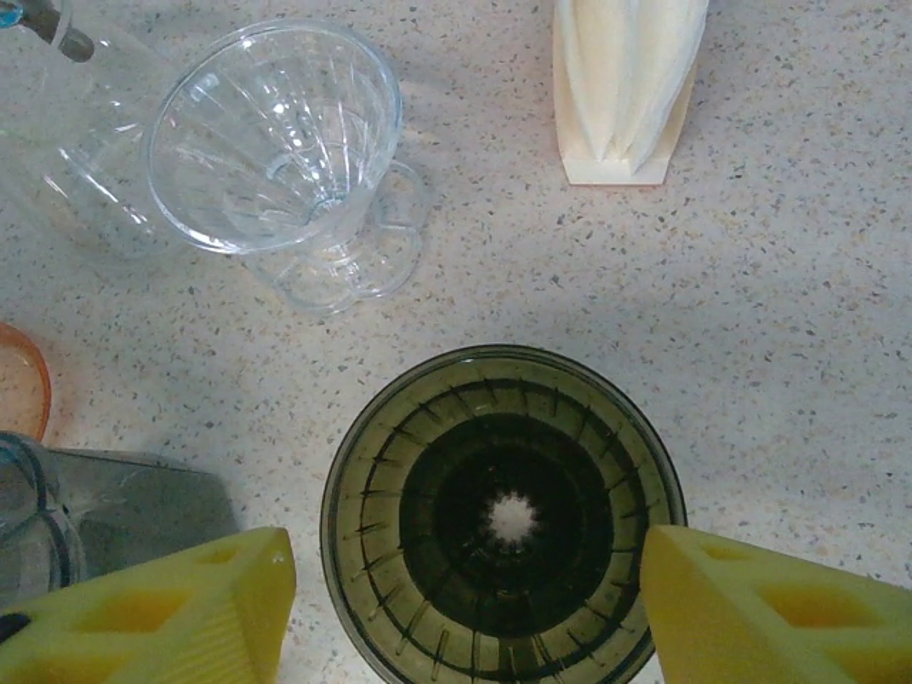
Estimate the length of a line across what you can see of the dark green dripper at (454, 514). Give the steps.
Physical size ≈ 10.5 cm
Endpoints: (321, 514), (686, 514)
Size in the image = 686 - 321 = 365 px
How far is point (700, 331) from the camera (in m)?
0.250
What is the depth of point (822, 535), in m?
0.220
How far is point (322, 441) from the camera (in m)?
0.261
